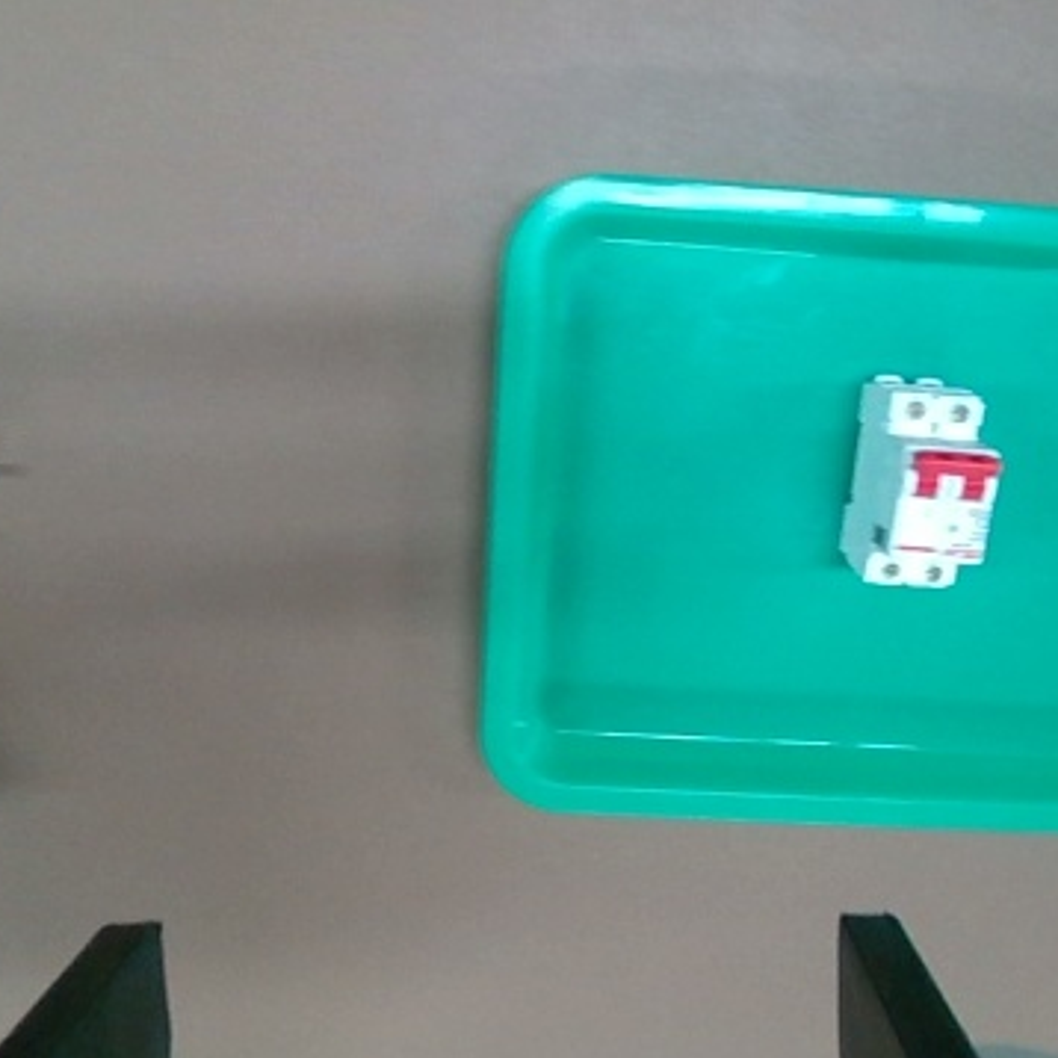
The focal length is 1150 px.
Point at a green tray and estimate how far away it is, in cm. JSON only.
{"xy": [574, 755], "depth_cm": 49.9}
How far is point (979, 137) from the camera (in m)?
0.451
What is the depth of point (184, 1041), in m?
0.548
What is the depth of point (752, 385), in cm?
47.3
